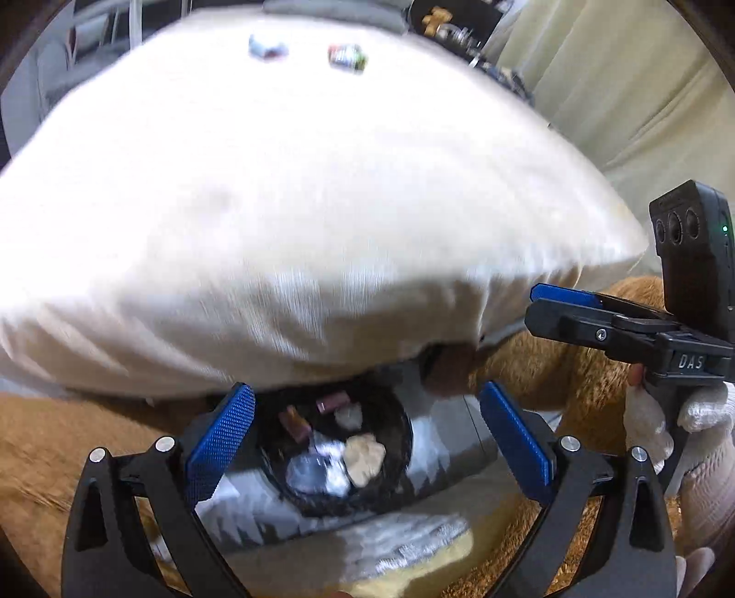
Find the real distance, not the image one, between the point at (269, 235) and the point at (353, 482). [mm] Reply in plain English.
The point at (269, 235) and the point at (353, 482) sit about 477 millimetres from each other.
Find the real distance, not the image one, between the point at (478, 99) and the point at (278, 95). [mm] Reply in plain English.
The point at (478, 99) and the point at (278, 95) sit about 435 millimetres from each other.
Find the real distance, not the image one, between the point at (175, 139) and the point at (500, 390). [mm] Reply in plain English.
The point at (175, 139) and the point at (500, 390) sit about 247 millimetres from each other.
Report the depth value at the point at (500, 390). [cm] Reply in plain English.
The distance from the camera to the point at (500, 390) is 9.7 centimetres.
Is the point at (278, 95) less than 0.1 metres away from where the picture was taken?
nope
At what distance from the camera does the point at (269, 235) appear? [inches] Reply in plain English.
The point at (269, 235) has a depth from the camera of 5.5 inches.
